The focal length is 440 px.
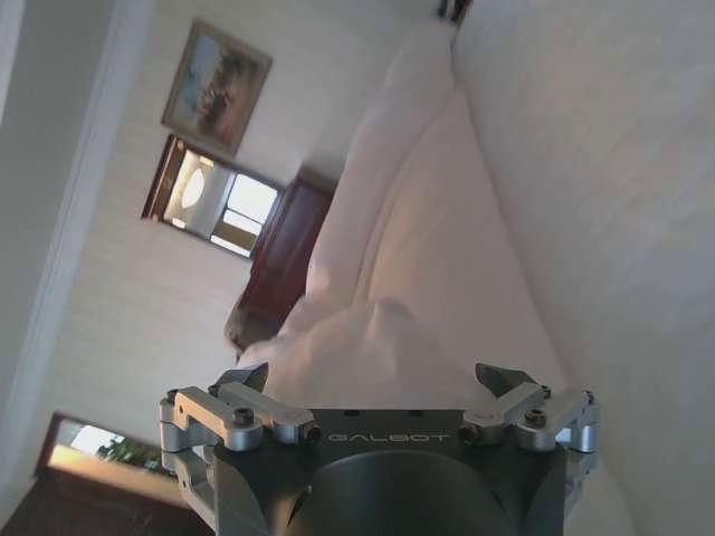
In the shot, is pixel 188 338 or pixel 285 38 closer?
pixel 285 38

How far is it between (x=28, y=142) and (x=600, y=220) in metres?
3.290

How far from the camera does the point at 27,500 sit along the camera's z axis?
4.233 m

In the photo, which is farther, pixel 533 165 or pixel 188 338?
pixel 188 338

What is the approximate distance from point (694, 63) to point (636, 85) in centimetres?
7.0

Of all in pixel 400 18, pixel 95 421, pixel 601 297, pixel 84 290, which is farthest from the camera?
pixel 95 421

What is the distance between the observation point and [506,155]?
757 mm

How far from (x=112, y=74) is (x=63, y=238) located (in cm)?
137.8

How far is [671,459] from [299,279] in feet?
10.007

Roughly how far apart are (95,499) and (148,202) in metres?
3.209

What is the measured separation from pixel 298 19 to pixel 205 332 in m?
2.690

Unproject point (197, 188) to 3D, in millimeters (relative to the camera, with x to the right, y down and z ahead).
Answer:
(-1241, -662, 3489)

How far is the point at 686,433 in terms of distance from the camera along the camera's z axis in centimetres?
29.0

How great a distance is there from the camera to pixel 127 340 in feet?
12.980

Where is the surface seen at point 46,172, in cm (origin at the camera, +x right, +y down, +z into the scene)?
(-213.2, -68.6, 301.8)

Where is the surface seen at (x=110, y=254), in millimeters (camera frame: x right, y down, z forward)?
(-2044, -142, 3667)

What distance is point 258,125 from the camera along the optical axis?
11.076 feet

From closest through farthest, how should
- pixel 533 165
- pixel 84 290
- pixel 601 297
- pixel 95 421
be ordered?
1. pixel 601 297
2. pixel 533 165
3. pixel 84 290
4. pixel 95 421

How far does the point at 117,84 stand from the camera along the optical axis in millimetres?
3208

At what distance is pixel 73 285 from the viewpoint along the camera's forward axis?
374.4 centimetres

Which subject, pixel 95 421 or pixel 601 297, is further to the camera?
pixel 95 421

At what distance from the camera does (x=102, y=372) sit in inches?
159.76

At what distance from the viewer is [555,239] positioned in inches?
20.90
